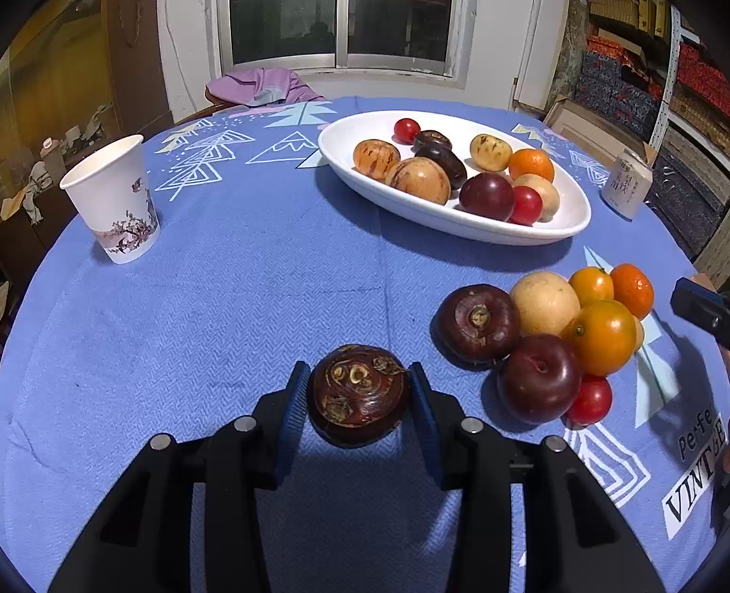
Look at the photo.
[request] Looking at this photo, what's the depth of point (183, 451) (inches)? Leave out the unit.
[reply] 2.5
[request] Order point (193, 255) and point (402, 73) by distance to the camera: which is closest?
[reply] point (193, 255)
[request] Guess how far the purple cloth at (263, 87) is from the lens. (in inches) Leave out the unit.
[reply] 29.7
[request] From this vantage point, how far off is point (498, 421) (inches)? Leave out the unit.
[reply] 4.5
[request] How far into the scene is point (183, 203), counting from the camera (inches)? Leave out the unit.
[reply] 8.5
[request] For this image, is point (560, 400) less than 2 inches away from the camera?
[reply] Nope
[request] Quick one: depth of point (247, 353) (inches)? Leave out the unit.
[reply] 5.1
